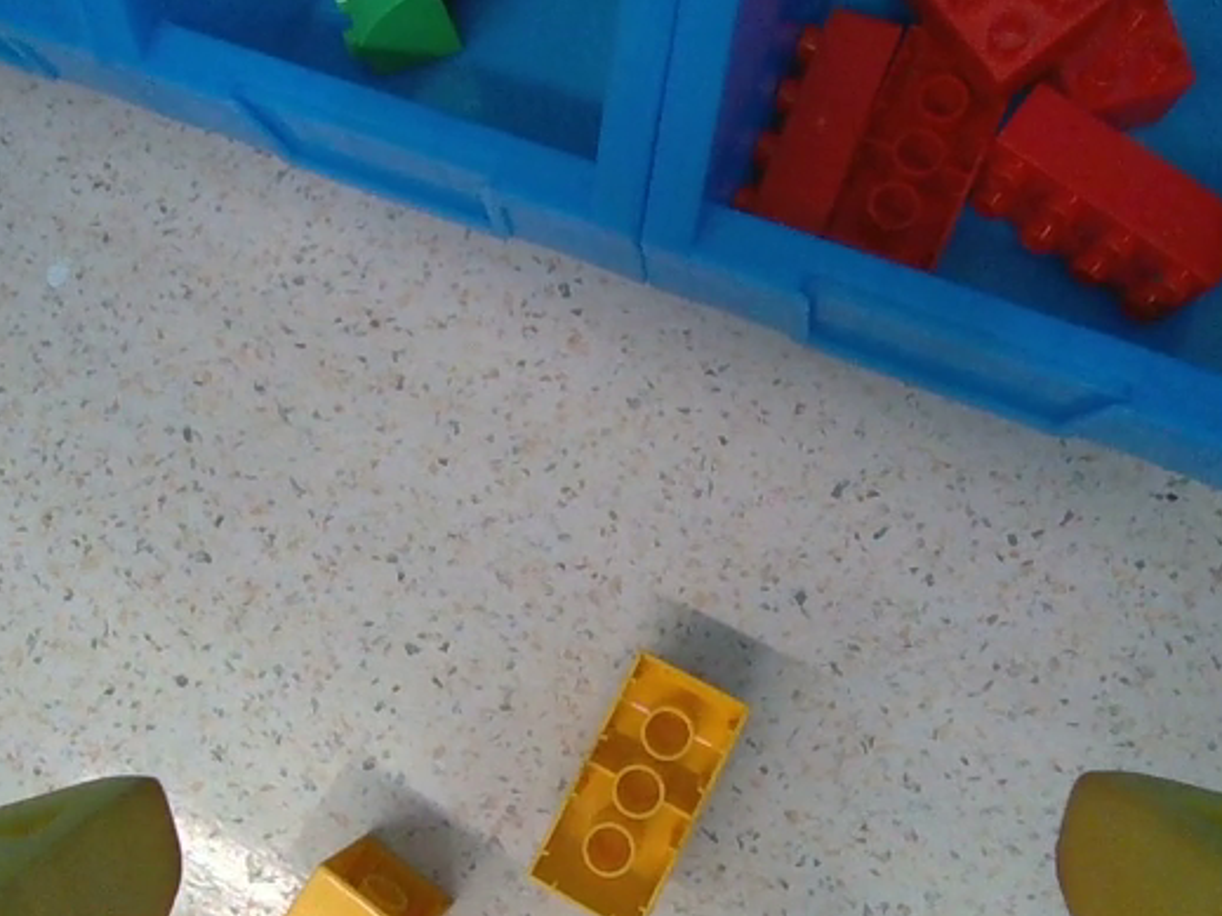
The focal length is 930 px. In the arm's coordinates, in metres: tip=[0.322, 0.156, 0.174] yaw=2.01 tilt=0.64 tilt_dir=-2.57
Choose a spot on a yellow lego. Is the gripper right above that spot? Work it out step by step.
Yellow lego: at (648, 778)
Where the gripper would land: (671, 715)
Error right in the picture: about -0.006 m
Error up in the picture: about -0.015 m
Picture right, in the arm's axes = (cos(yaw), sin(yaw)) = (cos(2.01), sin(2.01)) = (-0.425, 0.905)
Picture up, in the arm's axes = (-sin(yaw), cos(yaw)) = (-0.905, -0.425)
Move = error right * picture right + error up * picture up = -0.006 * (-0.425, 0.905) + (-0.015) * (-0.905, -0.425) = (0.016, 0.001) m
New position = tip + move = (0.322, 0.156) + (0.016, 0.001) = (0.338, 0.157) m
Length of the move = sqrt(0.016^2 + 0.001^2) = 0.016 m
Lined up (within 0.02 m)? 0.016 < 0.02, so yes
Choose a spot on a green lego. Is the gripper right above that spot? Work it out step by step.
Green lego: at (401, 29)
Where the gripper would land: (671, 715)
Error right in the picture: about -0.074 m
Error up in the picture: about 0.195 m
Picture right, in the arm's axes = (cos(yaw), sin(yaw)) = (cos(2.01), sin(2.01)) = (-0.425, 0.905)
Picture up, in the arm's axes = (-sin(yaw), cos(yaw)) = (-0.905, -0.425)
Move = error right * picture right + error up * picture up = -0.074 * (-0.425, 0.905) + 0.195 * (-0.905, -0.425) = (-0.145, -0.150) m
New position = tip + move = (0.322, 0.156) + (-0.145, -0.150) = (0.177, 0.006) m
Length of the move = sqrt((-0.145)^2 + (-0.150)^2) = 0.209 m
Lined up (within 0.02 m)? 0.209 >= 0.02, so no
